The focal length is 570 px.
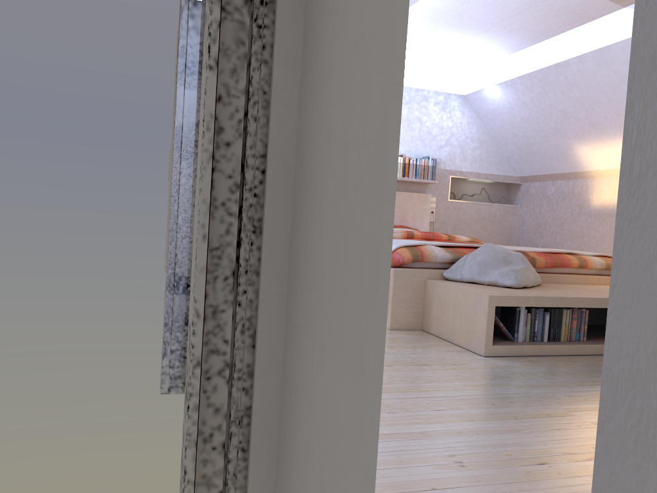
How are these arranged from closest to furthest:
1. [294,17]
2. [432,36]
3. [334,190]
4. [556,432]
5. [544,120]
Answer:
[334,190], [294,17], [556,432], [432,36], [544,120]

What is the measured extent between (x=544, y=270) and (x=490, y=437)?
233 cm

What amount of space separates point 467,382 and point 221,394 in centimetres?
148

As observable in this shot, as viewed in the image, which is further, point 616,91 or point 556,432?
point 616,91

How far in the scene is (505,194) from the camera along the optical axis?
740 centimetres

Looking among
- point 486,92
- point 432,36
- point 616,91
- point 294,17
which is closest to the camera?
point 294,17

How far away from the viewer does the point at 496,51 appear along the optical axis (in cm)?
560

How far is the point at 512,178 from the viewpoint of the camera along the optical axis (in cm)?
707

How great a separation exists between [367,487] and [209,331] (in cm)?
48

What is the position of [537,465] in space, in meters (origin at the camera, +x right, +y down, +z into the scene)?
(0.56, 0.59, 1.53)

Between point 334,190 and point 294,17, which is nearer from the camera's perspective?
point 334,190

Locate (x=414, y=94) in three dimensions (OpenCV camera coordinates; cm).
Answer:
(100, -175, 658)

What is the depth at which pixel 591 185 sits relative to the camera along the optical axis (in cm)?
603

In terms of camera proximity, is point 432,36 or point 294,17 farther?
point 432,36

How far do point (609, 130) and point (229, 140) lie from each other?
17.2 feet

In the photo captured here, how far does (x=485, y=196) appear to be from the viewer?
731 cm

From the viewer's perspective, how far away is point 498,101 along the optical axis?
20.8 ft

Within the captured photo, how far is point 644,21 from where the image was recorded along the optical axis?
755mm

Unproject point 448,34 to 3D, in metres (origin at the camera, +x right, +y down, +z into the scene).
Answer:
(1.10, -1.94, 5.21)

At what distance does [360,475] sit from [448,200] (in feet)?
20.8

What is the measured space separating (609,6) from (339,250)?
4.51 m

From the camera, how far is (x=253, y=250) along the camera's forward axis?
108 cm

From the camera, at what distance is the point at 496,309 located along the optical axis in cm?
344
